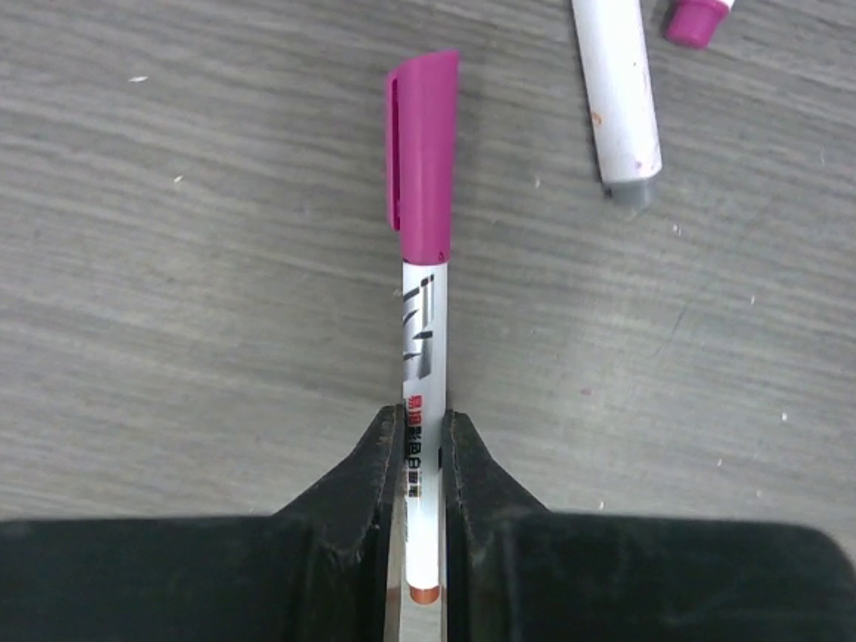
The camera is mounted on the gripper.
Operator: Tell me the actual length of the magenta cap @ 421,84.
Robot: 0.040m.
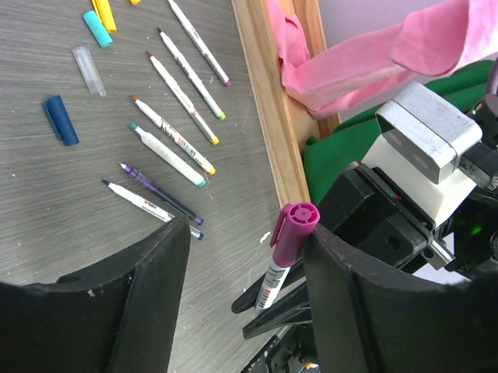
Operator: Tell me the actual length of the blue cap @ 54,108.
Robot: 0.041m.
